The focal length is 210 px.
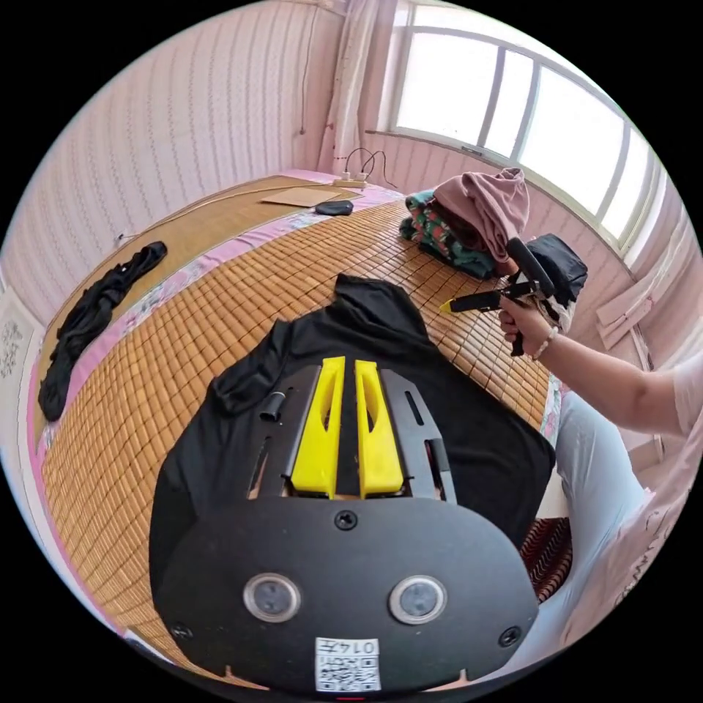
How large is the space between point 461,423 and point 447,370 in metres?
0.098

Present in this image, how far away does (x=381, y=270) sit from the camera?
52.2 cm

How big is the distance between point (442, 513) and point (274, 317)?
0.426 metres

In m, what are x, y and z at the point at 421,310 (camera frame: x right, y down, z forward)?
(0.153, -0.111, 0.454)

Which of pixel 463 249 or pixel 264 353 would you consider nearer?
pixel 264 353

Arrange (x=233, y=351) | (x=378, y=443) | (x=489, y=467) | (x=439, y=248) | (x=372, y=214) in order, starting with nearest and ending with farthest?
(x=378, y=443), (x=489, y=467), (x=233, y=351), (x=439, y=248), (x=372, y=214)

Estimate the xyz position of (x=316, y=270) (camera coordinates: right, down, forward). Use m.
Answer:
(-0.098, -0.226, 0.497)

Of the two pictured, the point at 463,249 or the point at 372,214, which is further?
the point at 372,214

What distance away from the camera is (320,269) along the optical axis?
0.498 metres

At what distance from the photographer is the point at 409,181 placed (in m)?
1.264

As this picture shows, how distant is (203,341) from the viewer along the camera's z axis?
360 millimetres

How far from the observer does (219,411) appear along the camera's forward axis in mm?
282

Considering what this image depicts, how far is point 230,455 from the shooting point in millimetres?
257

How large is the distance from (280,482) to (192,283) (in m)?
0.637

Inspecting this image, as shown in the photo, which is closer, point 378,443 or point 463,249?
point 378,443

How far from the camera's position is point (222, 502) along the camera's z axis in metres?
0.218

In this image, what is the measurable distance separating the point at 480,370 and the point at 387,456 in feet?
1.306

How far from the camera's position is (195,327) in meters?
0.378

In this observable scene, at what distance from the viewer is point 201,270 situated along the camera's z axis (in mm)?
483

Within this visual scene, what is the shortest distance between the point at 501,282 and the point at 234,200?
135.2cm

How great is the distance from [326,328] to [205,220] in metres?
0.940

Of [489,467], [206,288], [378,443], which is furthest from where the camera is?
[206,288]

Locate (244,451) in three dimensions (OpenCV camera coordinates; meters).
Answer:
(-0.163, 0.137, 0.264)
